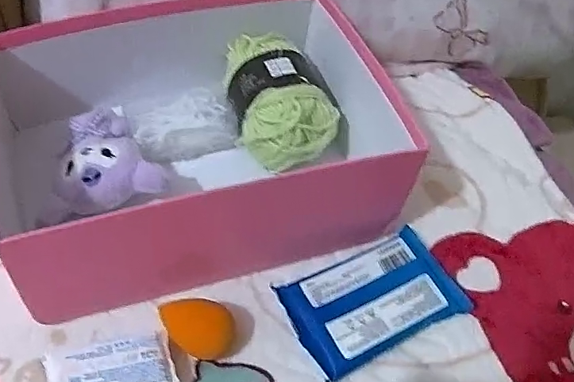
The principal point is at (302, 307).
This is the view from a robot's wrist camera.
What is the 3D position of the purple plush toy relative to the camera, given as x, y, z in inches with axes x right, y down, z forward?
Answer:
(-5.7, -2.7, 16.4)
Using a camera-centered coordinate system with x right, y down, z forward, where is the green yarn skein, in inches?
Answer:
(-0.4, -4.0, 17.1)
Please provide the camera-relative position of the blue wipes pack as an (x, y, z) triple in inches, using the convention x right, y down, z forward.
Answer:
(1.5, 1.3, 16.4)
